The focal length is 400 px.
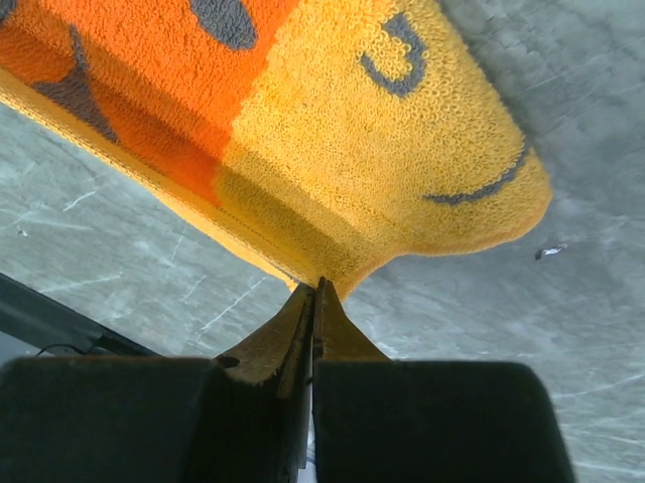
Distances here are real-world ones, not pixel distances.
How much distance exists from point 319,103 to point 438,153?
38 millimetres

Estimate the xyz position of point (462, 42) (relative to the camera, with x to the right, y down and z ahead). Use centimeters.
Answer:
(3.2, -4.8, 9.7)

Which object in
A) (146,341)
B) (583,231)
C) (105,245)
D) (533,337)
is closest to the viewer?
(583,231)

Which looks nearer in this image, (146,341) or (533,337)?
(533,337)

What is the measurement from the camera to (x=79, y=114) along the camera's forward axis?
12.4cm

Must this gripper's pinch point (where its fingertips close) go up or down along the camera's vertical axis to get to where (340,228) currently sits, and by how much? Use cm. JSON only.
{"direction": "up", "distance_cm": 2.2}

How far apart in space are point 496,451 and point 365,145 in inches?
3.99

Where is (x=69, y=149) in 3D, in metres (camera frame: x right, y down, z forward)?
(-0.106, -0.037, 0.159)

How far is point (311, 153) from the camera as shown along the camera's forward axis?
0.13 m

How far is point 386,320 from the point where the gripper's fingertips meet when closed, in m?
0.06

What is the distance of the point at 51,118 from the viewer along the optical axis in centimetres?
12.2

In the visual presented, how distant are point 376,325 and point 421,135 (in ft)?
0.38

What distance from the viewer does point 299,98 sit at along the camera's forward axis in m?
0.12

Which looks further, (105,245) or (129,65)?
(105,245)

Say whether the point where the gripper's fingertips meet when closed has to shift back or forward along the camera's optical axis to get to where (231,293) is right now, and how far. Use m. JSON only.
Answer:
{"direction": "forward", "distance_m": 0.064}

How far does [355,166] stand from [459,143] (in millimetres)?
32

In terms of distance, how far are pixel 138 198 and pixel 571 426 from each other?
0.27m

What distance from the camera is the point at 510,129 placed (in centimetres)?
10.9

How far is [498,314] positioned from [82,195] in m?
0.20

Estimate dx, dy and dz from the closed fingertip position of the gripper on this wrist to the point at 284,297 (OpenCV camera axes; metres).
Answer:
(-0.018, 0.011, 0.054)

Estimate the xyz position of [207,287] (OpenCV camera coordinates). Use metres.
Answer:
(-0.067, 0.026, 0.214)

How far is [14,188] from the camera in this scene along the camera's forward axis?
18.8 centimetres

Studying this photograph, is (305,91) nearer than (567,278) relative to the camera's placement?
Yes

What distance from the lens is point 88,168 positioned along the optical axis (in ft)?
0.54

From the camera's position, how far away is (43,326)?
310 mm

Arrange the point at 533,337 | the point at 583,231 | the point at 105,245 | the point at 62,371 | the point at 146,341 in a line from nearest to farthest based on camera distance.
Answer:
the point at 62,371 → the point at 583,231 → the point at 533,337 → the point at 105,245 → the point at 146,341

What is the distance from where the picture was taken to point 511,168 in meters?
0.12
